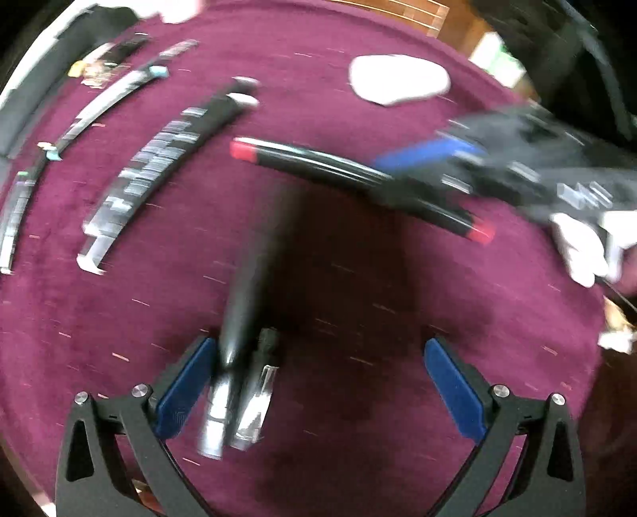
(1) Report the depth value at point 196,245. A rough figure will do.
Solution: Close to 0.12 meters.
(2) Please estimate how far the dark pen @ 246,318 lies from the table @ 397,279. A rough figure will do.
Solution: Approximately 0.08 meters.
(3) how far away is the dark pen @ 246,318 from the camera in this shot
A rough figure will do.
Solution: About 0.11 meters from the camera.
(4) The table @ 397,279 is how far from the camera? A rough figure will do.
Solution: 0.13 meters.
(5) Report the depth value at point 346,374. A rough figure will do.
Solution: 0.12 meters from the camera.
